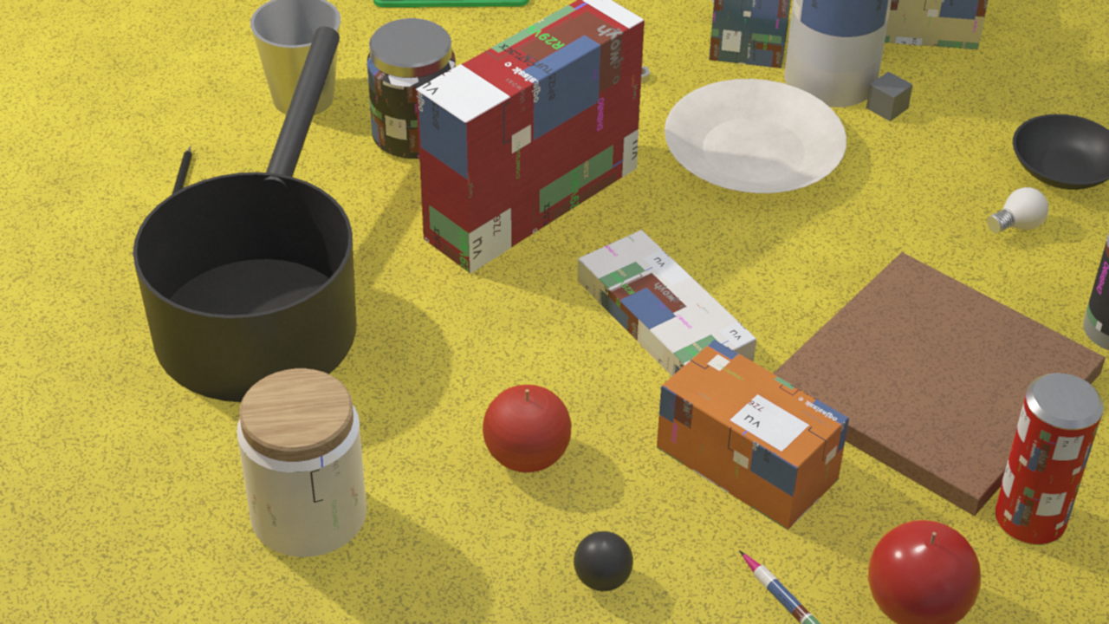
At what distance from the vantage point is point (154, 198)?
1.656 metres

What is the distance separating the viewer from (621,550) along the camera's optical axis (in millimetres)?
1331

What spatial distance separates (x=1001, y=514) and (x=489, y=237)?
0.478 m

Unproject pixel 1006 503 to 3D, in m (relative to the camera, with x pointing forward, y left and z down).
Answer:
(1.376, -0.329, 0.139)

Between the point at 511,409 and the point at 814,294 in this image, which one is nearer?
the point at 511,409

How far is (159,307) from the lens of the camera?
1437 mm

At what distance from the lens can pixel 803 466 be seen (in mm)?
1355

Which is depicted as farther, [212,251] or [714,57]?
[714,57]

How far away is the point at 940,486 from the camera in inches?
55.65

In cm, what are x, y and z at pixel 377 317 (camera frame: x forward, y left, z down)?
(155.2, 14.5, 0.5)

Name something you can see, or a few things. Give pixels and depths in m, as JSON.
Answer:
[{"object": "jar", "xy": [301, 462], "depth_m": 1.301}, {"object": "can", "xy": [1048, 458], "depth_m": 1.319}]

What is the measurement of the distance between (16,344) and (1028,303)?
83.1cm

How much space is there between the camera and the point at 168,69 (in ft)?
5.870

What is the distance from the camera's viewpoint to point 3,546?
1.376 m

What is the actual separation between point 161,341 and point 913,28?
0.794 m

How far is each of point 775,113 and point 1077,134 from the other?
273 millimetres

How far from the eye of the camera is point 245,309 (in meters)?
1.550

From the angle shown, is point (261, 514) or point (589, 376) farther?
point (589, 376)
